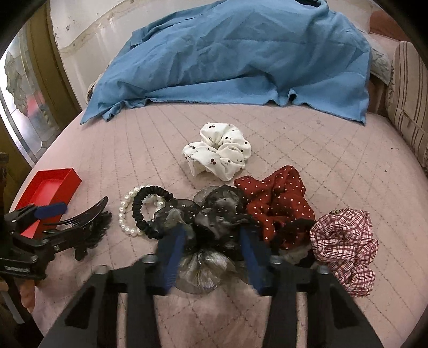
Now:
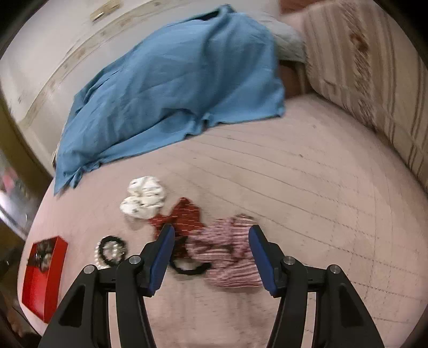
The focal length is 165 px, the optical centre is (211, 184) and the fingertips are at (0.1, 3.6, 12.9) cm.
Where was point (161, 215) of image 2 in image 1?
[253, 179]
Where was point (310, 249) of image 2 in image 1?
[390, 267]
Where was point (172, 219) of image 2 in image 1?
[274, 190]
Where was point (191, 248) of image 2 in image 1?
[316, 239]
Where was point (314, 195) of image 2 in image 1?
[395, 214]
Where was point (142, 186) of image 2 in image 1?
[224, 133]
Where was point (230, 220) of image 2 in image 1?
[360, 215]
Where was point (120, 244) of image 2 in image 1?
[168, 203]
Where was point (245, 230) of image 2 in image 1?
[370, 230]
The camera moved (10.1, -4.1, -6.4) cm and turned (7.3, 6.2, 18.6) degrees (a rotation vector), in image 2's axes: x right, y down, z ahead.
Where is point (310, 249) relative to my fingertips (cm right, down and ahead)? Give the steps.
Match in image 1: (390, 267)
Lens distortion: too large to triangulate
Depth ≈ 15.7 cm
Right of the camera ≈ 11.7 cm
Down from the camera ≈ 7.6 cm
From the fingertips = (right, down, depth) - fingertips = (11.7, 7.6, 15.7) - (0.1, 3.6, 12.9) = (11.6, 4.0, 2.8) cm
If I closed now, would that point be between the fingertips? no
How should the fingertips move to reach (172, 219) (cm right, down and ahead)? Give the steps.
Match in image 1: (274, 190)
Lens distortion: small
With the camera's turn undone = (274, 190) rotated by (-7.3, -6.2, -18.6) degrees = (257, 193)
Disparity in x = 257 - 172 = 85 px
Pixels from centre = 257 - 211 = 46 px
Depth = (focal length * move right - pixels from centre * move ahead) / disparity = (165 * 10.1 - 46 * (-6.4)) / 85 = (1666.5 - (-294.4)) / 85 = 1960.9 / 85 = 23.1 cm
Right of the camera ≈ -5.7 cm
Down from the camera ≈ 5.0 cm
From the fingertips = (right, down, depth) - fingertips = (-5.7, 5.0, 23.1) - (0.1, 3.6, 12.9) = (-5.8, 1.4, 10.2) cm
If I closed now, would that point be between the fingertips? no
